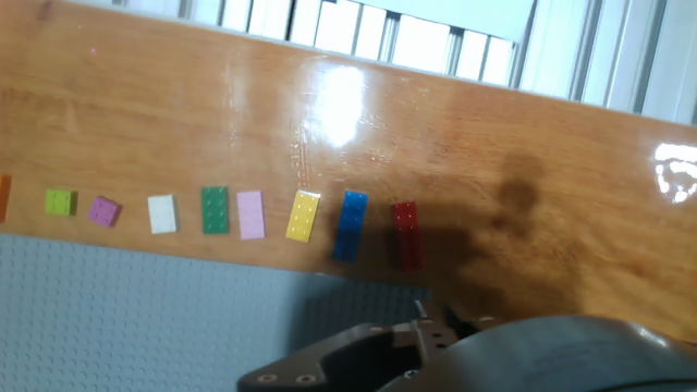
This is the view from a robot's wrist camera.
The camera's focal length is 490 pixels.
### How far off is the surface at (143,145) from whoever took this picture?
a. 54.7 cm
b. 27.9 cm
b

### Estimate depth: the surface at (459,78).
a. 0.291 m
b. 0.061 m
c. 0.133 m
a

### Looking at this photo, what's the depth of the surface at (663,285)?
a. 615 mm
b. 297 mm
b

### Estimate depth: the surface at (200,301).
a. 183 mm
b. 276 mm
b

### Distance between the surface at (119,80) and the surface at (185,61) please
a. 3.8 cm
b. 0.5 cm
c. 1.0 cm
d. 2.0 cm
a

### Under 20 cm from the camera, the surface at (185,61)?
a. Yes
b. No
b

